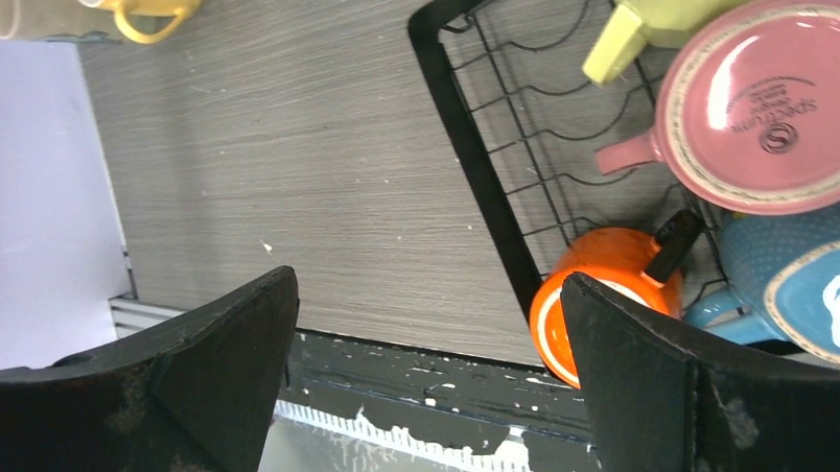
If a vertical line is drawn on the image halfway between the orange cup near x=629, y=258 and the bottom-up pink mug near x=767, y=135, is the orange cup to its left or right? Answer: left
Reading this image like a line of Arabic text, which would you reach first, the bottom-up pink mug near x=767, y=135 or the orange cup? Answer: the bottom-up pink mug
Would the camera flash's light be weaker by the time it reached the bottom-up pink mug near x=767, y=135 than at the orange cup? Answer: no
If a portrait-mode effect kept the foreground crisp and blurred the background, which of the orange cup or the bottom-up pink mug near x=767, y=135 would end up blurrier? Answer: the orange cup
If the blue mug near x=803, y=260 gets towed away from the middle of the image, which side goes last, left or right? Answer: left
